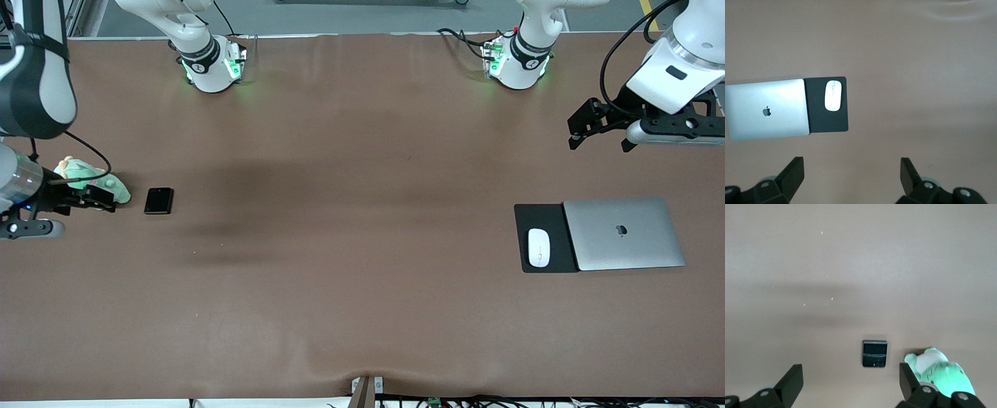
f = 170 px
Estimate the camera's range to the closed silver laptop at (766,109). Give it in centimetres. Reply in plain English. The closed silver laptop at (766,109) appears at a camera distance of 61.2 centimeters.
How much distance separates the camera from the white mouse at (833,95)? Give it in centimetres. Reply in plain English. The z-distance from the camera to the white mouse at (833,95) is 61.2 centimeters.
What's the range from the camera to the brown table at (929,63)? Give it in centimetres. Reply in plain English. In this image, the depth of the brown table at (929,63) is roughly 62.2 centimeters.
